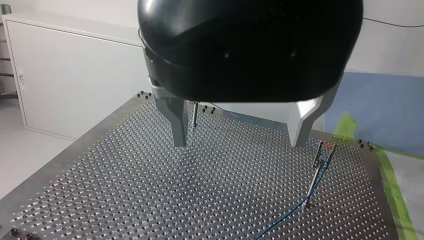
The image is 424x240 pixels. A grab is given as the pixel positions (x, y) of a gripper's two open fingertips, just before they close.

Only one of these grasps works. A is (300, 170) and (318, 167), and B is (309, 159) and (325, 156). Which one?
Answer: B

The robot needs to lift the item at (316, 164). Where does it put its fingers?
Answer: [[314, 151], [326, 162]]

